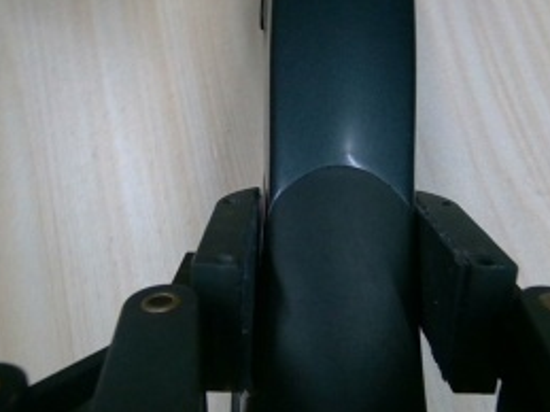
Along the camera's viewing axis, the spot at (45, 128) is 19.1 centimeters out.
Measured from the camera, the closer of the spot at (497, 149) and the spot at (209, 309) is the spot at (209, 309).
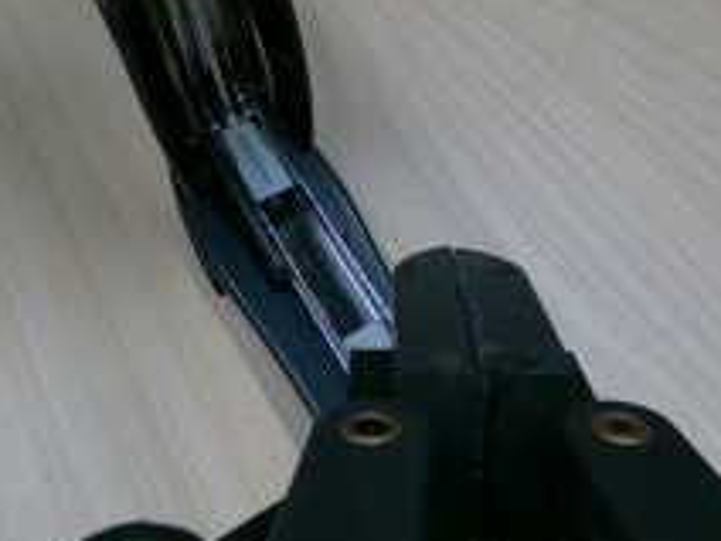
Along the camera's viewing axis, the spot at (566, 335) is 23.0 centimeters out.
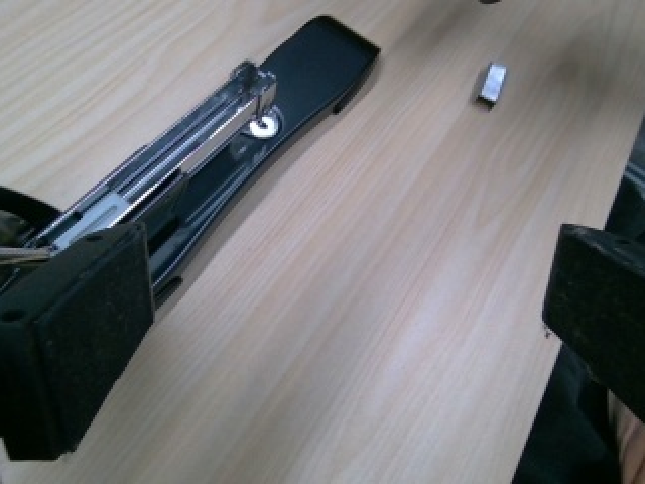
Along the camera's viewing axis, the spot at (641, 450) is 20.4 centimeters out.
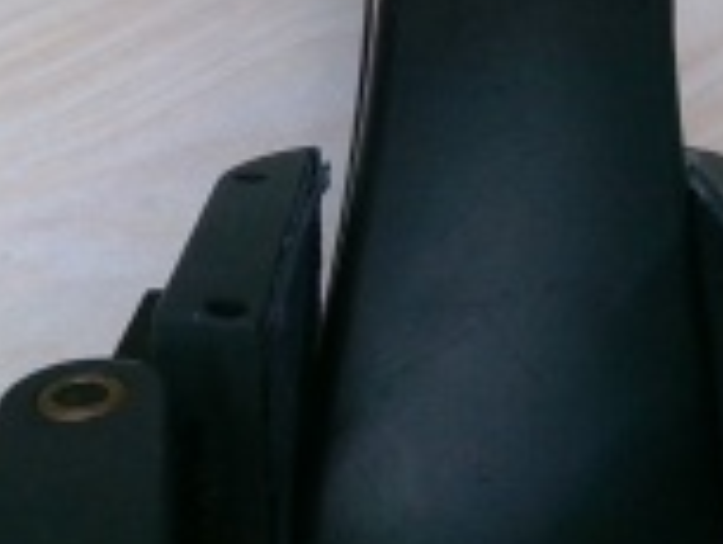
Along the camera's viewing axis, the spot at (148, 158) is 19.3 centimeters out.
